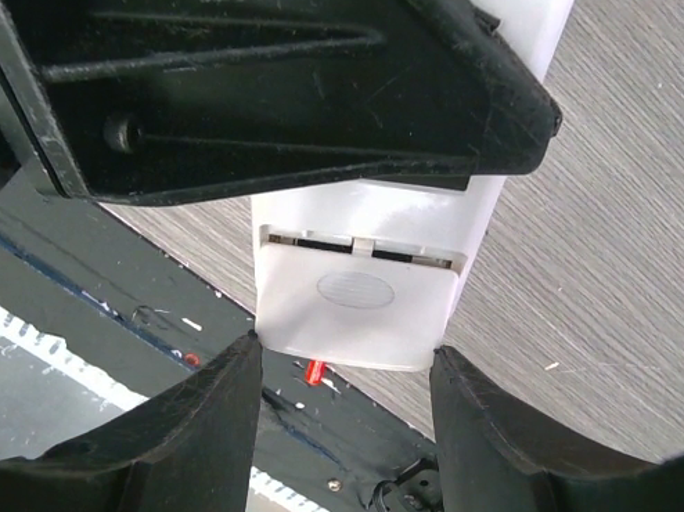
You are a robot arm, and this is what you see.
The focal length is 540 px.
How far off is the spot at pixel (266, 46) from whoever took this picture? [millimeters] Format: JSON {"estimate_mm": 79}
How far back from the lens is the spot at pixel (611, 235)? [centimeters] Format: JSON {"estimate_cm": 27.9}
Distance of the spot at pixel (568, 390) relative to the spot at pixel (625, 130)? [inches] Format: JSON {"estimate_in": 6.4}
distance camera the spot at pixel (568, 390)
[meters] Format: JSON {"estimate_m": 0.328}
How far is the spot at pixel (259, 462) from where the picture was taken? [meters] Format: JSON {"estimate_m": 0.383}
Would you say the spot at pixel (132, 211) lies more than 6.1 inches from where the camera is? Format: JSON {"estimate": true}
